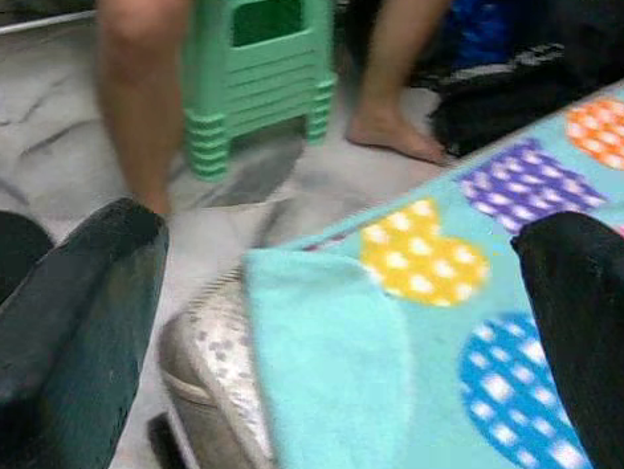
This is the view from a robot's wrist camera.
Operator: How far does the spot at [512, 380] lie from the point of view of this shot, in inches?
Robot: 16.8 inches
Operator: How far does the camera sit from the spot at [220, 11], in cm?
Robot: 85.1 centimeters
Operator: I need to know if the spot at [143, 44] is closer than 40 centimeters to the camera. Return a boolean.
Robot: false
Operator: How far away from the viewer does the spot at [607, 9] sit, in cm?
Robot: 101.0 centimeters
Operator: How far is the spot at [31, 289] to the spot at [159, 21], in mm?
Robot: 657 millimeters
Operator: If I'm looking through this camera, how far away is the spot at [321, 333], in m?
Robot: 0.428 meters
